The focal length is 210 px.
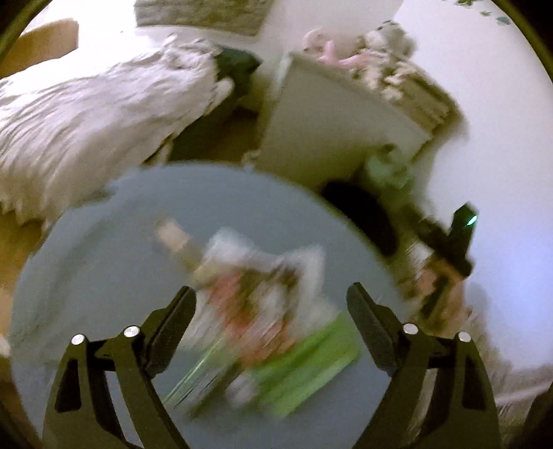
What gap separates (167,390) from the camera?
0.135 meters

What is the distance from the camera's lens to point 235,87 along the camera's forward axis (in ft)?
3.821

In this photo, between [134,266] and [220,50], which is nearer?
[134,266]

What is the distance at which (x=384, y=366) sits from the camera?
0.213 feet

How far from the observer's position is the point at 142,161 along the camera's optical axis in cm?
43.4

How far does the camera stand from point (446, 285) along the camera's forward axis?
26.5 cm

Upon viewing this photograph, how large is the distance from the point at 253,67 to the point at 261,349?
5.383 ft

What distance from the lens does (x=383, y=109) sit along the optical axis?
537 mm

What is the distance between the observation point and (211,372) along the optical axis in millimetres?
163

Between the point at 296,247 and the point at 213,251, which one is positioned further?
the point at 296,247

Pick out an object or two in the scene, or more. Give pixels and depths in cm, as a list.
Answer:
- white cabinet (328, 138): 65.6 cm
- round grey-blue table (103, 248): 18.3 cm
- flat green packet (304, 366): 18.2 cm

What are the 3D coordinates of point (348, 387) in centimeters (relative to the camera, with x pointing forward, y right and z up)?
(19.3, 9.4, -19.0)

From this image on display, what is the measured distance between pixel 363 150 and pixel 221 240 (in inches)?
25.31

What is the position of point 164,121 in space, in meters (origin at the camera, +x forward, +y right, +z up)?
(0.515, -0.319, 0.324)

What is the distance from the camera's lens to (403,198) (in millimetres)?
562

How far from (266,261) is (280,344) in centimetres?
11.0

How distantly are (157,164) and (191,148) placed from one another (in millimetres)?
266

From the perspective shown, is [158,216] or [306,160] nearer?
[158,216]
